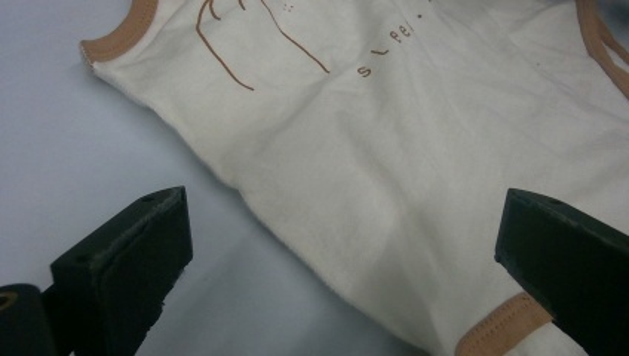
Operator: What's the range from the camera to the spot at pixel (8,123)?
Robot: Depth: 12.9 cm.
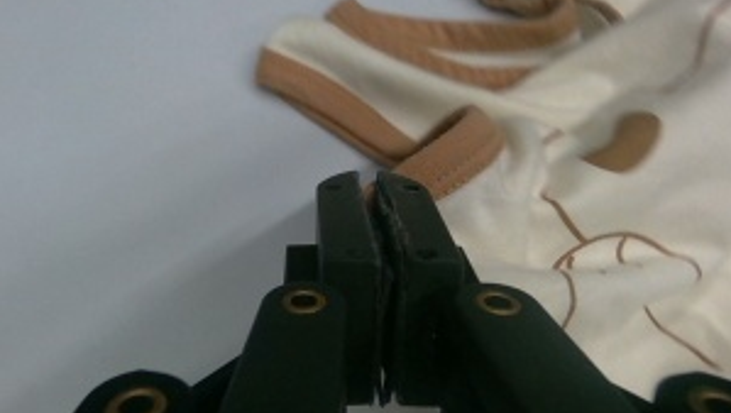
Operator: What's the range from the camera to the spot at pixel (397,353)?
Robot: Depth: 8.5 cm.
